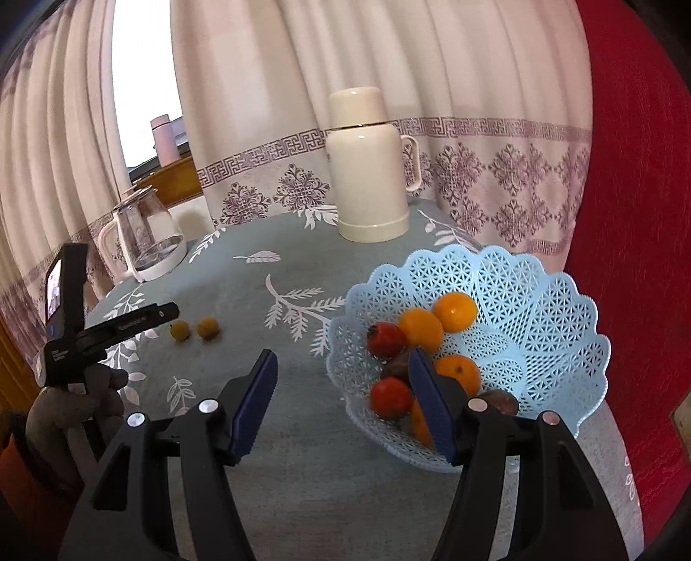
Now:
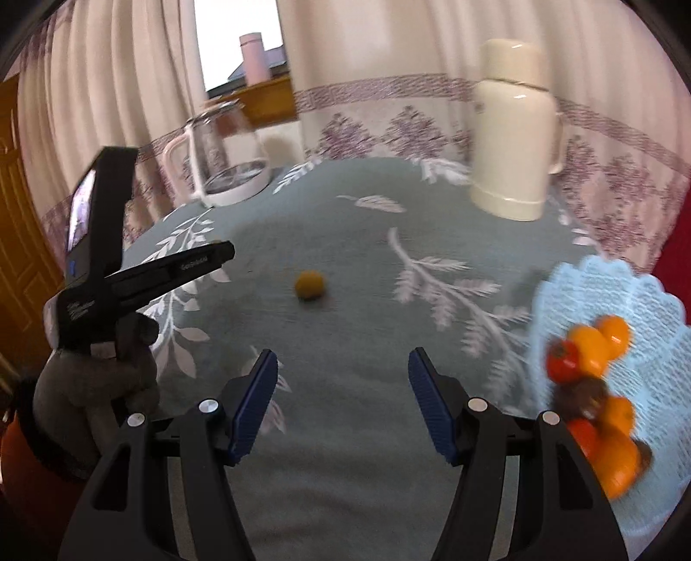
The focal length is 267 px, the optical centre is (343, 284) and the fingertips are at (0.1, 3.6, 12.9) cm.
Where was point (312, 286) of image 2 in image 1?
[208, 327]
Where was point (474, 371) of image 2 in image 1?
[319, 366]
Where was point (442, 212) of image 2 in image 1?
[310, 252]
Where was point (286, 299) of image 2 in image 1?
[194, 341]
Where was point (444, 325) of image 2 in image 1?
[299, 336]
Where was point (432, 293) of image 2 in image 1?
[292, 316]
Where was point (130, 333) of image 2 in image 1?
[94, 376]
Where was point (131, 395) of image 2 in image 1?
[100, 421]
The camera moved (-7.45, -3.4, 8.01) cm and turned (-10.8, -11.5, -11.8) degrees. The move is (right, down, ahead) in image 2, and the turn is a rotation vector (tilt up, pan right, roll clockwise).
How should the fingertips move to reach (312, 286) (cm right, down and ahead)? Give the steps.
Match in image 1: (208, 327)
Lens distortion: too large to triangulate
Estimated depth ≈ 23.1 cm
Right of the camera = (x - centre x) * depth / focal length = (312 - 343) * 23.1 / 267 = -2.7 cm
Down from the camera = (y - centre y) * depth / focal length = (286 - 284) * 23.1 / 267 = 0.2 cm
From the fingertips = (right, down, depth) - fingertips = (-2.7, 0.2, 23.1) - (0.1, 3.6, 12.9) = (-2.8, -3.4, 10.2) cm
Would closing now pinch that exact spot? no
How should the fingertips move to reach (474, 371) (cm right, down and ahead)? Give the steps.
Match in image 1: (319, 366)
Lens distortion: too large to triangulate
Estimated depth ≈ 16.2 cm
Right of the camera ≈ 9.1 cm
Down from the camera ≈ 6.1 cm
From the fingertips = (right, down, depth) - fingertips = (9.1, 6.1, 16.2) - (0.1, 3.6, 12.9) = (9.0, 2.5, 3.3) cm
Would closing now pinch that exact spot? no
